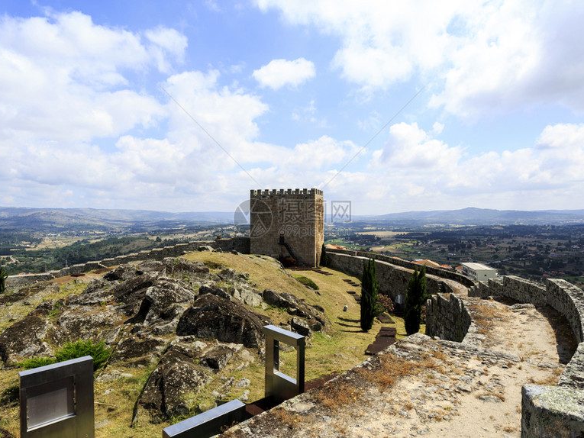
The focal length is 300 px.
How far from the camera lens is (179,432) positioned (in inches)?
162

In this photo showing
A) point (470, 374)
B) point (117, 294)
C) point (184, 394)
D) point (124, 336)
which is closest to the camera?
point (470, 374)

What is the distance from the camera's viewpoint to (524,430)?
2.93 metres

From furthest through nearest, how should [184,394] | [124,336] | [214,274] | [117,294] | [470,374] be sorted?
[214,274]
[117,294]
[124,336]
[184,394]
[470,374]

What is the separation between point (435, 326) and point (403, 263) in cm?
1350

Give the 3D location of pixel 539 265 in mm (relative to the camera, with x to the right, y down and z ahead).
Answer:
(59409, 11448, 73015)

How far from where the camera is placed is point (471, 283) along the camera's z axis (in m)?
20.0

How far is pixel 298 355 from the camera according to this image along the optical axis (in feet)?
17.8

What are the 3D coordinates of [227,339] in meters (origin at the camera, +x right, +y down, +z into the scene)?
(-2.05, 3.82, 9.64)

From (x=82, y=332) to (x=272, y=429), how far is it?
901cm

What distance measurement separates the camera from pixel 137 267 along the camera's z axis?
1582 cm

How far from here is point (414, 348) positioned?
6262 millimetres

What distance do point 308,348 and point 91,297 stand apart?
8.75 m

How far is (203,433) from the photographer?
4345 mm

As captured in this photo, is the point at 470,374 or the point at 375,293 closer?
the point at 470,374

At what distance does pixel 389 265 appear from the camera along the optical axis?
2713 cm

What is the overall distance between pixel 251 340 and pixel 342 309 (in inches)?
466

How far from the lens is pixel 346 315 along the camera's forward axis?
63.7 feet

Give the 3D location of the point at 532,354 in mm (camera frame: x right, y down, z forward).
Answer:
(5430, 3077, 6861)

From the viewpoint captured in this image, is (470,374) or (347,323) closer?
(470,374)

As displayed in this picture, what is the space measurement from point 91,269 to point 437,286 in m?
27.3

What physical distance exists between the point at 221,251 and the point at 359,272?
44.0ft

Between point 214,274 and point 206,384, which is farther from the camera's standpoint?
point 214,274
